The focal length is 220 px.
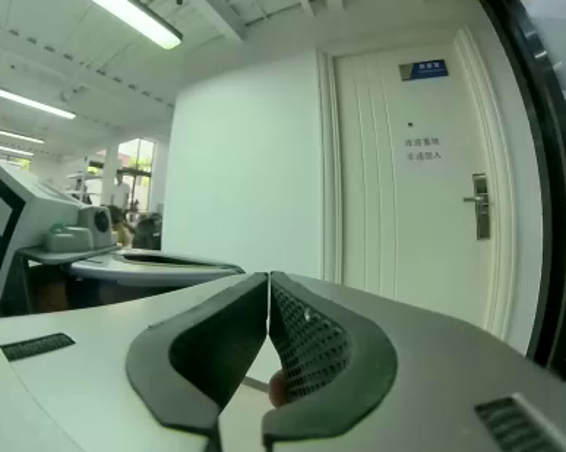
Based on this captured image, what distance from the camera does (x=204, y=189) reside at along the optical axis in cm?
156.9

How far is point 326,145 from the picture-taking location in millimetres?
1193

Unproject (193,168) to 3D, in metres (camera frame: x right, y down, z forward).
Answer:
(-0.706, -0.431, 1.613)

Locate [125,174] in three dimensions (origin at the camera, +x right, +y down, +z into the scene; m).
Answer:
(-2.367, -0.663, 2.774)

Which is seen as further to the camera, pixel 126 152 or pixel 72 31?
pixel 126 152

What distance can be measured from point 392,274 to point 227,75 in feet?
6.011

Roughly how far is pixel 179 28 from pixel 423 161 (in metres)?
2.247

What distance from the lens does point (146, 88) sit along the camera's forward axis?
2269 millimetres

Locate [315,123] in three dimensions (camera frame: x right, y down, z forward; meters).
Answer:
(0.204, -0.603, 1.222)

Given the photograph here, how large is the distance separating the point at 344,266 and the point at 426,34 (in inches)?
58.91

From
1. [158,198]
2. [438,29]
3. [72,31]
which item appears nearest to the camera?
[438,29]

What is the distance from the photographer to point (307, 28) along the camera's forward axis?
1.203 meters

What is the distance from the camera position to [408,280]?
1100 millimetres

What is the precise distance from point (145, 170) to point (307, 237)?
105.31 inches

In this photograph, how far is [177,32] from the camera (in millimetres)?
1032

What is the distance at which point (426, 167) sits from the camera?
1.040 m

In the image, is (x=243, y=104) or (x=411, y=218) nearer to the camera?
(x=411, y=218)

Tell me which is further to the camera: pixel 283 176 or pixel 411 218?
pixel 283 176

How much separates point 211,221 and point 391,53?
1.657 meters

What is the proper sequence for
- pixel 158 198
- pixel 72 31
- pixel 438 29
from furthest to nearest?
pixel 158 198 → pixel 72 31 → pixel 438 29

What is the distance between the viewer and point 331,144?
1.192 metres

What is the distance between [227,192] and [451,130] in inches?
55.80

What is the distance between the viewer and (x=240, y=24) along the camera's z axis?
1346 mm
